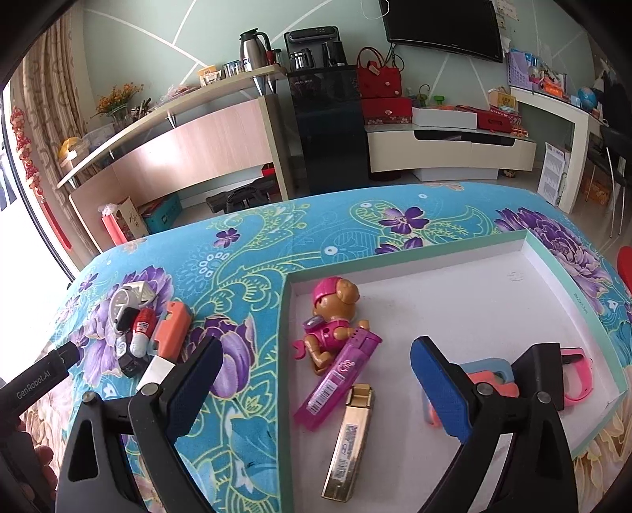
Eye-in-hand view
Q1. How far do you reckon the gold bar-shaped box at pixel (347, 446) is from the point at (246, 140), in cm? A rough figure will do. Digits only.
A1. 140

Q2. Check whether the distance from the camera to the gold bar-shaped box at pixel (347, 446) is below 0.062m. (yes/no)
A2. No

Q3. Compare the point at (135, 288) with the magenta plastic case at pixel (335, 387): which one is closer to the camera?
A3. magenta plastic case at pixel (335, 387)

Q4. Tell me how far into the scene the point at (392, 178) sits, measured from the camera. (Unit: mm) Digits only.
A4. 1321

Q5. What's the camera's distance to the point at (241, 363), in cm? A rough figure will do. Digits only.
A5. 20

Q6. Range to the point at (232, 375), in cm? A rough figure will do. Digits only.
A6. 19

